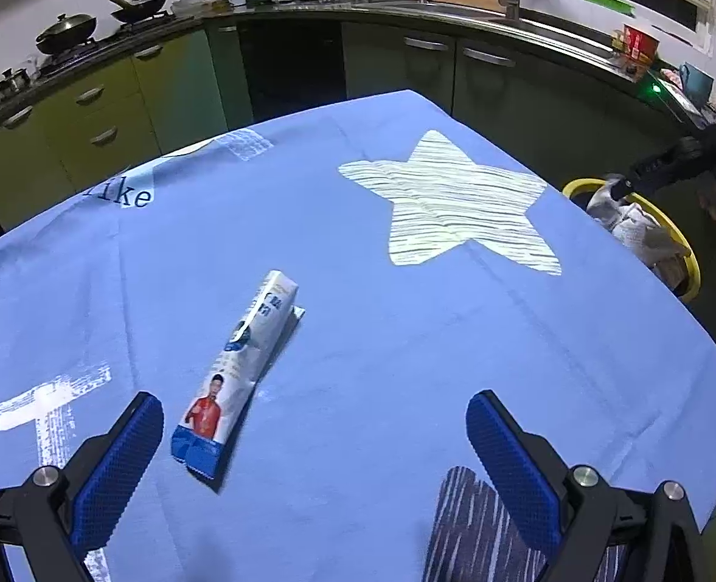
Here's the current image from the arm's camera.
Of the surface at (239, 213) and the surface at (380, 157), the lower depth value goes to the surface at (239, 213).
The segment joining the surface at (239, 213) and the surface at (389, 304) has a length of 16 cm.
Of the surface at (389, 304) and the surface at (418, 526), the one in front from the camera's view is the surface at (418, 526).
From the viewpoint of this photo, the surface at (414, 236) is 30 cm away.
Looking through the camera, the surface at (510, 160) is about 38 cm away.
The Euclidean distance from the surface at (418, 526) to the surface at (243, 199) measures 30 cm.
